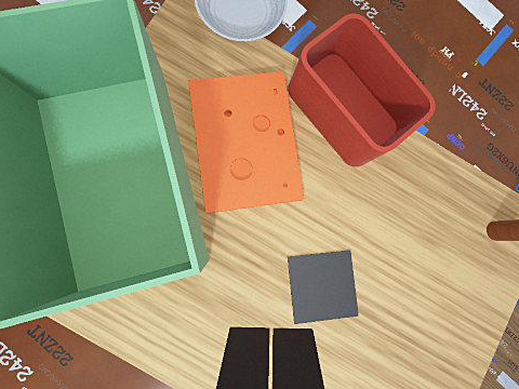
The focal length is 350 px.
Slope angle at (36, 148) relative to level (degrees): 90
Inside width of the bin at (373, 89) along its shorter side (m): 0.085
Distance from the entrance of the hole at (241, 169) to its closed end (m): 0.005
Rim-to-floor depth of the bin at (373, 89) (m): 0.080
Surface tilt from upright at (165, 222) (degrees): 90
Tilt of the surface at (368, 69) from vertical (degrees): 0
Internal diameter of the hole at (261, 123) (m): 0.023
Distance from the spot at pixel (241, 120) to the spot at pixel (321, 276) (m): 0.222
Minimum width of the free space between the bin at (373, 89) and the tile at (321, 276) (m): 0.110
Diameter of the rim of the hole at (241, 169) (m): 0.028
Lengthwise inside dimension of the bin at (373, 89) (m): 0.139
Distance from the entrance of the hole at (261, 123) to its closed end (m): 0.005
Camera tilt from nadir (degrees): 9
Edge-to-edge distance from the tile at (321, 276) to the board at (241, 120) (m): 0.068
